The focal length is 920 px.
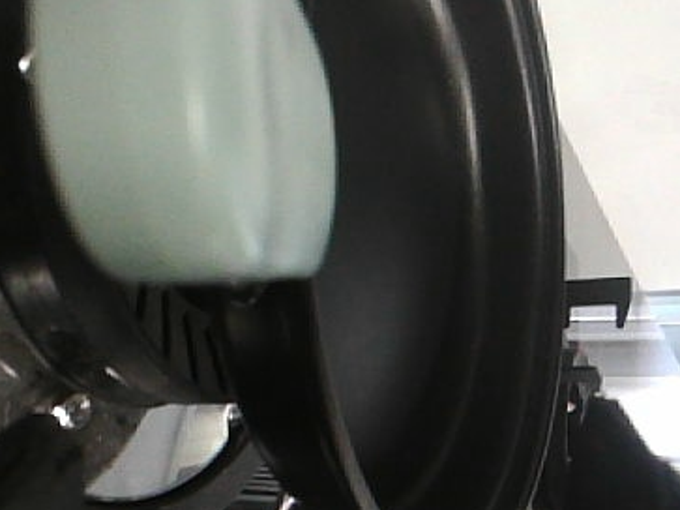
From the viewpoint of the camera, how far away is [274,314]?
0.14 m

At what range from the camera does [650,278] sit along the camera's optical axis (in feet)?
3.86

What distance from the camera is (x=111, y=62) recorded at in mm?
67

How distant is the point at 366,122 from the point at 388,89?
1.4cm

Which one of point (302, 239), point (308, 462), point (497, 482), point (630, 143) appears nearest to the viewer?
point (302, 239)

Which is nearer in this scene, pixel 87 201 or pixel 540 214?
pixel 87 201

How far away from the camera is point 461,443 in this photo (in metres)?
0.25

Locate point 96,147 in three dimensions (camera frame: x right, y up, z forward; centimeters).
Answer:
(-1.8, 0.8, 7.0)

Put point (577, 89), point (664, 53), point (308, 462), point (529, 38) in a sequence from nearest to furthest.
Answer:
1. point (308, 462)
2. point (529, 38)
3. point (664, 53)
4. point (577, 89)

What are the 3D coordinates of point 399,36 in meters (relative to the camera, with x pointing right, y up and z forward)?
(0.016, 0.059, 0.252)

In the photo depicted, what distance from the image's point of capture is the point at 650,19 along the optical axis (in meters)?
0.63

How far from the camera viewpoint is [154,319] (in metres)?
0.19

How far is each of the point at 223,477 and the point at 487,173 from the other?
0.391 feet

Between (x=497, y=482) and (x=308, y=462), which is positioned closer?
(x=308, y=462)

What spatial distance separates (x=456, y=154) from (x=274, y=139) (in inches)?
7.64

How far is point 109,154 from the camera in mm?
70

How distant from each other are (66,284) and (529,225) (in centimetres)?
14.9

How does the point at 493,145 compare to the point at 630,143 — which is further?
the point at 630,143

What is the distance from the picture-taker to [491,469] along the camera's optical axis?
24.2 centimetres

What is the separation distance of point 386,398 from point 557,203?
0.287 ft

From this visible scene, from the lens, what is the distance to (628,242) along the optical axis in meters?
1.06

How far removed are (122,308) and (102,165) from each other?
11.7 centimetres

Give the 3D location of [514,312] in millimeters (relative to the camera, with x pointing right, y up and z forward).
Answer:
(52, -17, 271)
